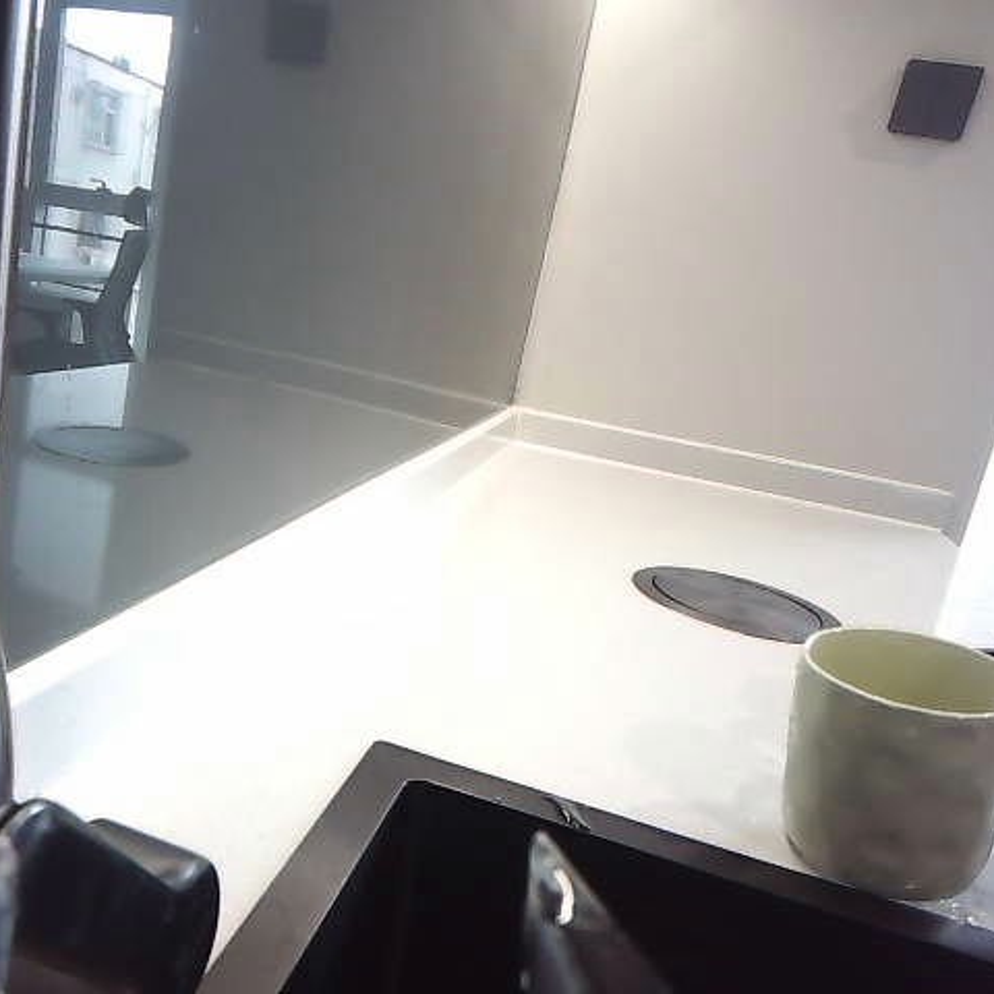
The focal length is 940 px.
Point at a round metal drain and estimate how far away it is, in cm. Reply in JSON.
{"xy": [717, 599], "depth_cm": 79.1}
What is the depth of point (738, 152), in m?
1.156
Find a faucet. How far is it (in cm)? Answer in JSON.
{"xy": [96, 901], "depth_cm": 17.7}
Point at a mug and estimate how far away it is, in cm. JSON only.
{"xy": [895, 729], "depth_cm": 39.5}
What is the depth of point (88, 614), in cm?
44.1
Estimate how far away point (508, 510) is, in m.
0.999
